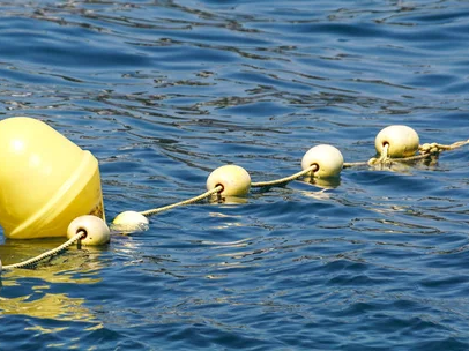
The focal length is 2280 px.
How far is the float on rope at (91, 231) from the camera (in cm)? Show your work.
Endpoints: (66, 231), (110, 230)
Physical span ≈ 35.4 cm
Span in pixels = sqrt((110 - 66)^2 + (231 - 230)^2) = 44 px
Depth = focal length * physical span / span in pixels = 2280 * 35.4 / 44 = 1834.4 cm
